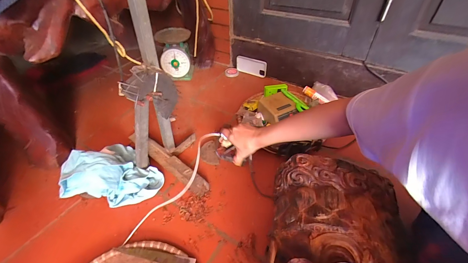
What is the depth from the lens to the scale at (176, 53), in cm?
107.5
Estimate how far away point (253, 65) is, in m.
1.077
